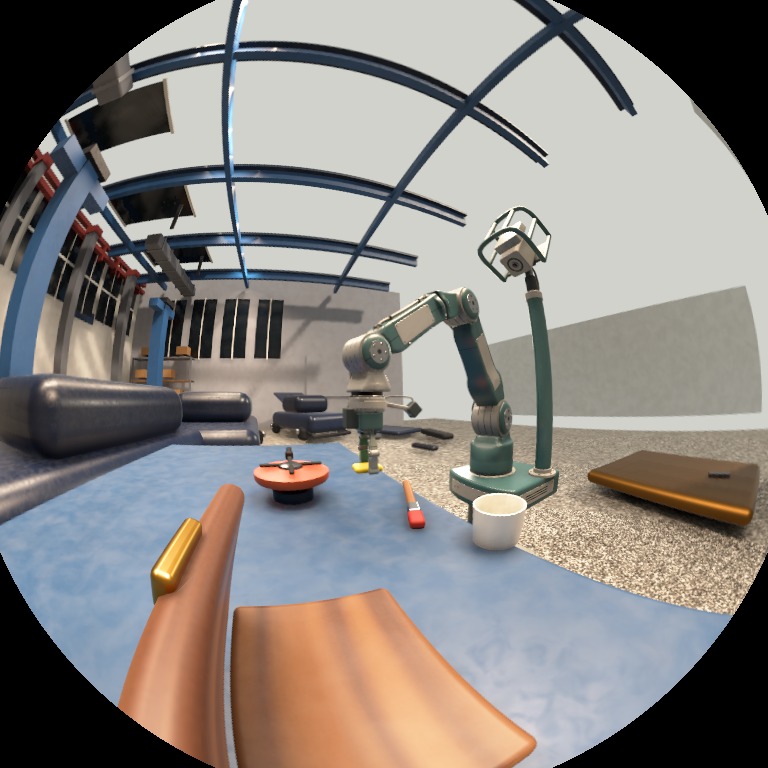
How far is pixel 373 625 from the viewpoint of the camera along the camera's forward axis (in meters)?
0.117

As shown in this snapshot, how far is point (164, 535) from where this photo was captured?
10.09 inches

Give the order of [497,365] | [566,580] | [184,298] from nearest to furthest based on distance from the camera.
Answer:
[566,580], [184,298], [497,365]

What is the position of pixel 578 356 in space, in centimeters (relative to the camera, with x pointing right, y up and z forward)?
(826.4, 116.8, 848.5)

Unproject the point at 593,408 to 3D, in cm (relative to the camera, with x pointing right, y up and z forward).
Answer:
(855.2, -100.0, 780.3)

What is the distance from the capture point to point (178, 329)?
7131mm

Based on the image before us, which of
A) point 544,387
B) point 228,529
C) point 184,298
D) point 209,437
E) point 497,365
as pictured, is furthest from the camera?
point 497,365

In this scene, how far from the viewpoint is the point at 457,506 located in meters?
2.197

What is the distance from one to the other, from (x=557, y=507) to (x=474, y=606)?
237.2 centimetres

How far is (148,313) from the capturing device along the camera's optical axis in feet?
21.576

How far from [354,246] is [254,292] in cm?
452.0

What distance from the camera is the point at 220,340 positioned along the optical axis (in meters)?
7.876

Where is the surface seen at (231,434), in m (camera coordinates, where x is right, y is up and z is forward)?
(-1.860, -0.616, 2.656)

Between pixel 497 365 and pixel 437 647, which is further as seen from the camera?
pixel 497 365

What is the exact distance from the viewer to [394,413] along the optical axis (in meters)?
10.450

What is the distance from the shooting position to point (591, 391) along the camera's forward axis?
7917 mm

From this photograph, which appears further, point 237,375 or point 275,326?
point 275,326

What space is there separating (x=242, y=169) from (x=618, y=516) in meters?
7.402

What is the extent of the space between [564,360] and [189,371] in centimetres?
1476.6

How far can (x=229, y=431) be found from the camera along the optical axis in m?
2.674

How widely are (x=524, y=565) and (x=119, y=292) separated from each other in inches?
434.60

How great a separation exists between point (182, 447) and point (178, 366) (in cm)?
911.2
